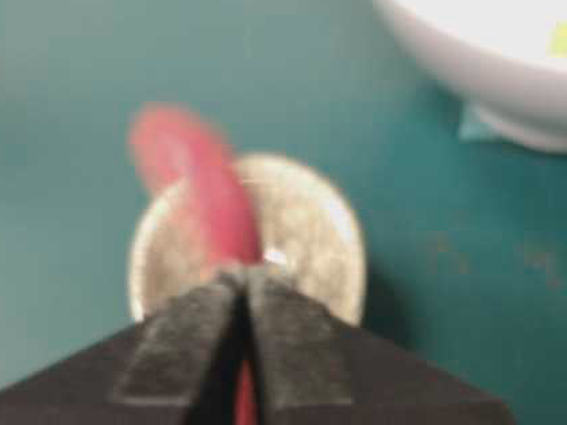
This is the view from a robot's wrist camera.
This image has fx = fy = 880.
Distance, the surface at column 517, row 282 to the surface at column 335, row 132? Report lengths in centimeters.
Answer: 8.4 centimeters
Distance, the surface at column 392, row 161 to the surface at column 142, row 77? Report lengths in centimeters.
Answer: 10.2 centimeters
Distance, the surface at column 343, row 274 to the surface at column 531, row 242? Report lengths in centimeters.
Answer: 6.8 centimeters
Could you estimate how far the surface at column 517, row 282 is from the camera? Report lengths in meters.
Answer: 0.267 meters
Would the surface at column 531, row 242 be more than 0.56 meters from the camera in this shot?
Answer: No
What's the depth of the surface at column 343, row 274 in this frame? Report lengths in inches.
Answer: 9.7 inches
